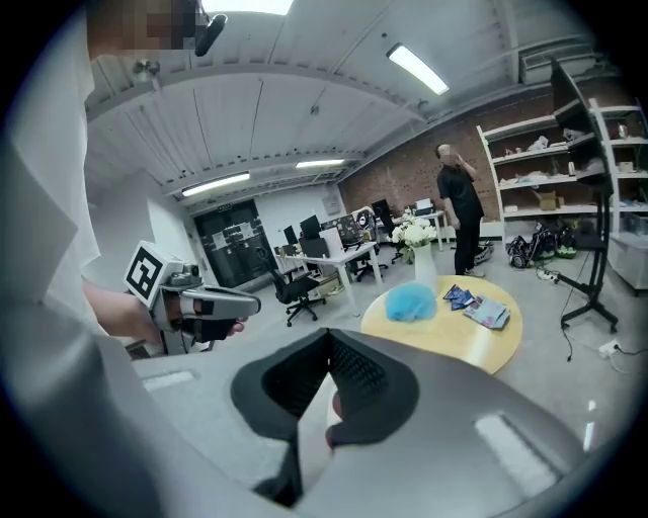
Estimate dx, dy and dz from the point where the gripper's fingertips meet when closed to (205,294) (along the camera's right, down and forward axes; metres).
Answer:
(-0.146, -0.003, 0.054)

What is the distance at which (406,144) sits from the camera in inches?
118.22

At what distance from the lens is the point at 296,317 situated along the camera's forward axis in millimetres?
2168

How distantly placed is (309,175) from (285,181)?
2.673ft

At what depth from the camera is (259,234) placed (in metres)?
4.506

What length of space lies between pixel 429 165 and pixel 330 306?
3659mm

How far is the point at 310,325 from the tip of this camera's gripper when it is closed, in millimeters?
1974

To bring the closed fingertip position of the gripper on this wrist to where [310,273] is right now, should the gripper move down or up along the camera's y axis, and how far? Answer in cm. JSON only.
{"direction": "down", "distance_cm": 17.9}

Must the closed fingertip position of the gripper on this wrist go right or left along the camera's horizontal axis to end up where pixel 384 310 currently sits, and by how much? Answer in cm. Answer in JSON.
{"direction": "right", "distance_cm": 26.3}

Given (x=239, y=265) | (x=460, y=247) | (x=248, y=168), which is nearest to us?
(x=460, y=247)

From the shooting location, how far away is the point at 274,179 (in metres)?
3.660

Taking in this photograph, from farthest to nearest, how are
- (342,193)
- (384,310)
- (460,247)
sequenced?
(342,193), (460,247), (384,310)

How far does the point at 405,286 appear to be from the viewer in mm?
560

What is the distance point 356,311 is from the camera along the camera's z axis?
1.737m

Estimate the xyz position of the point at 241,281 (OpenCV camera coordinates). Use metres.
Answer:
(-2.599, 0.804, 4.287)

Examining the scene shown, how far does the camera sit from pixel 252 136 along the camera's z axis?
1958 mm

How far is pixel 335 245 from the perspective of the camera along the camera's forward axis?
164.0 cm

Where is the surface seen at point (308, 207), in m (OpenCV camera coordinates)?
(-0.627, -1.634, 5.085)

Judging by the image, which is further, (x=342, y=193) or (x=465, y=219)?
(x=342, y=193)

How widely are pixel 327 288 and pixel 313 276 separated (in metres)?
0.511

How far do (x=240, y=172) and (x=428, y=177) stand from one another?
155.10 inches

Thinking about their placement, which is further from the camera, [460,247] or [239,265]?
[239,265]

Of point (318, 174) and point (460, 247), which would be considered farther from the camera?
point (318, 174)

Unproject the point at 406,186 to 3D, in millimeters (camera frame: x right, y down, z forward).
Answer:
(2056, -1775, 3486)

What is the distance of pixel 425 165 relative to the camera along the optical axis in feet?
9.405

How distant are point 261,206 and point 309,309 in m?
3.768

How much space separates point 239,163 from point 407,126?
3772 mm
